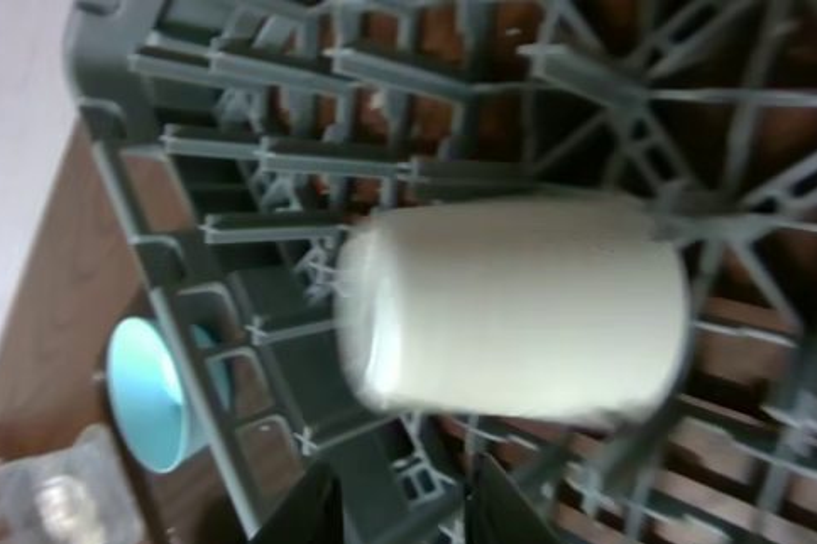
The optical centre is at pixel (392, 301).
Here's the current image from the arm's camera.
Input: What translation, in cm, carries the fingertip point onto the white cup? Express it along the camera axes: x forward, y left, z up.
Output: (5.4, -3.4, 3.4)
